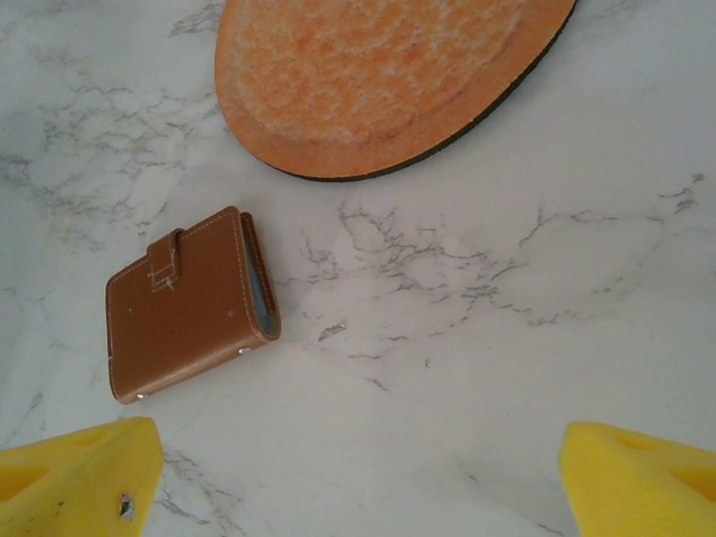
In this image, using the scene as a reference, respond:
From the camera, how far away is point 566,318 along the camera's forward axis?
16.6cm

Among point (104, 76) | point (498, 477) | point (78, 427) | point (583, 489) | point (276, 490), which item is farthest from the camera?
point (104, 76)

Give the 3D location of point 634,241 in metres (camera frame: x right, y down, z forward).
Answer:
(0.103, -0.012, 0.162)

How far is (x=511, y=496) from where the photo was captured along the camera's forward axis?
161mm

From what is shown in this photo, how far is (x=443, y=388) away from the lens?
0.180m

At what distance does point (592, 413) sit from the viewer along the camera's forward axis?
156 millimetres

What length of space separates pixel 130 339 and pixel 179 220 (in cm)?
7.6

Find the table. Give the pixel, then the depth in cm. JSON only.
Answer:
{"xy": [470, 358], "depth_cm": 17.8}

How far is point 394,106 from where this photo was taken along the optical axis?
213 mm

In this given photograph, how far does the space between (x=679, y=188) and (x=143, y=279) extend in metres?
0.254

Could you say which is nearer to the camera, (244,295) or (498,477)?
(498,477)

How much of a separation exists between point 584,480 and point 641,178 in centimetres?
12.8

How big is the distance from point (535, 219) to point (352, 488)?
0.136m

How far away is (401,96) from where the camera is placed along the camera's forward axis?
21.3cm

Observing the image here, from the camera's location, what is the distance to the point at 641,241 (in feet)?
0.529

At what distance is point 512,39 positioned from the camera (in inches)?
7.56

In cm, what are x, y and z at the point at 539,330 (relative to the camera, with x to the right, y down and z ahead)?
(7.0, 2.3, 16.9)

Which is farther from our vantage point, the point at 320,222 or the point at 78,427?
the point at 78,427
